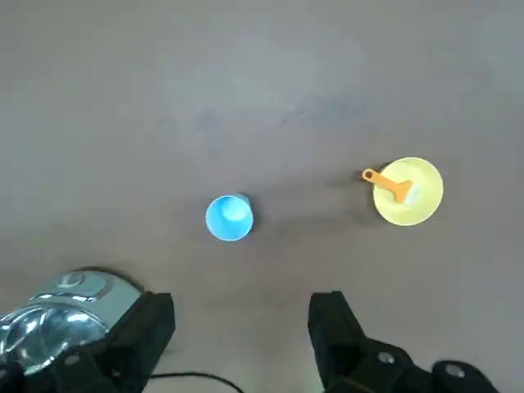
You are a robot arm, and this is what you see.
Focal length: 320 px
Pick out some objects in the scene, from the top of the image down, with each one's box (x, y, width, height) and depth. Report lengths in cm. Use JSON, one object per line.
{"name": "yellow bowl", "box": [373, 157, 71, 69], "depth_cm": 55.9}
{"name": "orange brush", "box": [362, 169, 58, 37], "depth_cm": 56.9}
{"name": "blue cup", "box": [206, 193, 48, 49], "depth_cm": 59.1}

